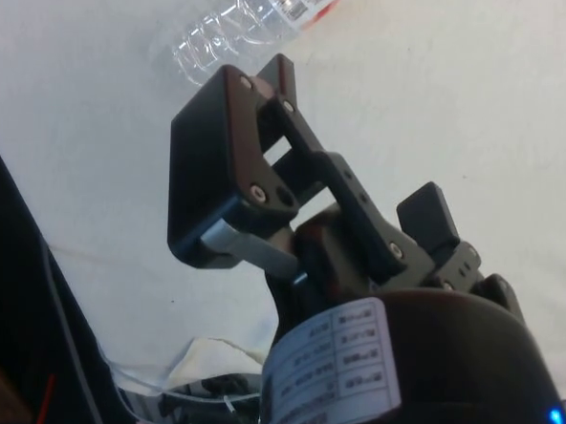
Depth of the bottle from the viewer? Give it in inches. Its depth is about 16.8 inches.
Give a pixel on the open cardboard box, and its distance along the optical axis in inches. I can't see the open cardboard box here.
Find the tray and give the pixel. I can't see the tray here.
